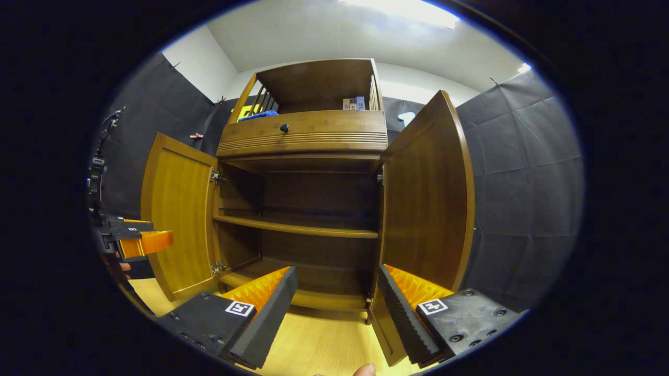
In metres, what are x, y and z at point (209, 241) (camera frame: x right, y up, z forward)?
(-0.439, -0.196, 0.439)

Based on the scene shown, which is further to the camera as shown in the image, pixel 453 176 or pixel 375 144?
pixel 375 144

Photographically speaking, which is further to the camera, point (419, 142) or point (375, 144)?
point (375, 144)

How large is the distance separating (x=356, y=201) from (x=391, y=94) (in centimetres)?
115.2

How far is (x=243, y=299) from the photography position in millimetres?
75

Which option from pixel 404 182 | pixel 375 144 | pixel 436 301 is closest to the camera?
pixel 436 301

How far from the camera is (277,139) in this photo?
1.511ft

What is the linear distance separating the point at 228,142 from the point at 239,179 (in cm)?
19.3

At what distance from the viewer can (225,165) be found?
1.735 ft

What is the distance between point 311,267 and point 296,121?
715mm

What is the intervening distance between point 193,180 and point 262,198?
43.3 cm

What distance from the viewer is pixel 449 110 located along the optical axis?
12.9 cm

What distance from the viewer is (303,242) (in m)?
0.762

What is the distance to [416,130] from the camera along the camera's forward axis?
216 mm

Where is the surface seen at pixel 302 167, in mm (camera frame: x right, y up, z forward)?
(-129, 106, 632)

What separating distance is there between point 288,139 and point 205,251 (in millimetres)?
513

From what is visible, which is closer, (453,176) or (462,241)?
(462,241)

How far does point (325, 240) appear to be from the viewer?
2.480ft

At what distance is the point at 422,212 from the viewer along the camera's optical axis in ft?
0.681

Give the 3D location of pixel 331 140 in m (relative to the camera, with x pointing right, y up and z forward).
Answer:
(-0.013, 0.161, 0.438)

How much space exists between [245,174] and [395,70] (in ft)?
6.213

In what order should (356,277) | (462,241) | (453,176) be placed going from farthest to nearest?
(356,277)
(453,176)
(462,241)

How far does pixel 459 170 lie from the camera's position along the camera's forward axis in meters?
0.129
